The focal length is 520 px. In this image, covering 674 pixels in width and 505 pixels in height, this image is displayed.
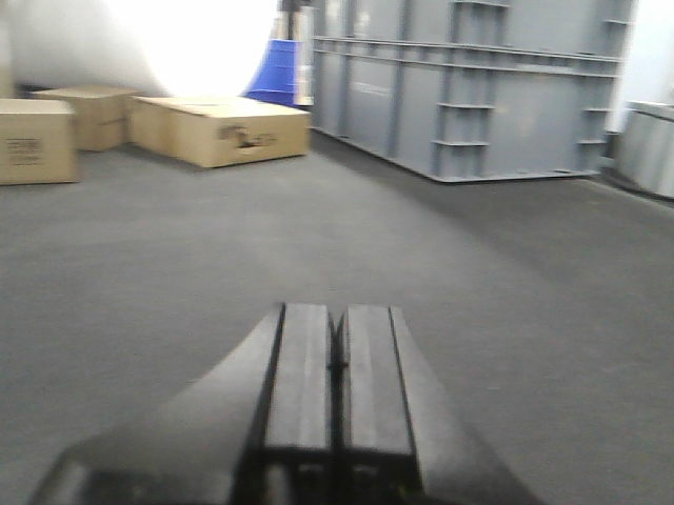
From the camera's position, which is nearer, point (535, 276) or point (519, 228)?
point (535, 276)

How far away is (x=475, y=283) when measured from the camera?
20.41 inches

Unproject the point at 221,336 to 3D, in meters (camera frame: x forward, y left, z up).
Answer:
(0.390, 0.076, -0.079)

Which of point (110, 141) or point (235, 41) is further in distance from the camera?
point (235, 41)

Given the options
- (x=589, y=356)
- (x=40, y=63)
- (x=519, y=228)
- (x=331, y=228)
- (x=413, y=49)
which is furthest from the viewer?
(x=40, y=63)

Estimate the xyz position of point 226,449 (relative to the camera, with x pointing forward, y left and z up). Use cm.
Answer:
(6.5, 1.2, -2.7)

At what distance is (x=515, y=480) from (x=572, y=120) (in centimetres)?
101.7

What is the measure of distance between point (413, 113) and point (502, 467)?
35.63 inches

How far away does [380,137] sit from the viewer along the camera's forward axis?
3.375 feet

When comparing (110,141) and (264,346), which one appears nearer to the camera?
(264,346)

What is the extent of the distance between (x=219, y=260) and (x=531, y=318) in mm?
294

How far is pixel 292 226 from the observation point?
2.073 feet

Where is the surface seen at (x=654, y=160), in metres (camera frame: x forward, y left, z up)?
(0.988, -0.619, 0.130)

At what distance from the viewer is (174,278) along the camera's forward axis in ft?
1.552

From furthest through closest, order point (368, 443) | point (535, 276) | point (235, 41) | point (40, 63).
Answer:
point (235, 41)
point (40, 63)
point (535, 276)
point (368, 443)

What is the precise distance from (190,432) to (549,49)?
96.6 centimetres

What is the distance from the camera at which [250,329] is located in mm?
401

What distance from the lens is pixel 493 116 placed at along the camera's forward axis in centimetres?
88.0

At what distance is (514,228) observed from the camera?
27.58 inches

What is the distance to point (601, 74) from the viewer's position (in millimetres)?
951

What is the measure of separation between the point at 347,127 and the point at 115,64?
47.5 cm

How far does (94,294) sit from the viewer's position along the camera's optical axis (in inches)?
17.02

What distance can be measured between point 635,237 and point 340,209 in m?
0.399
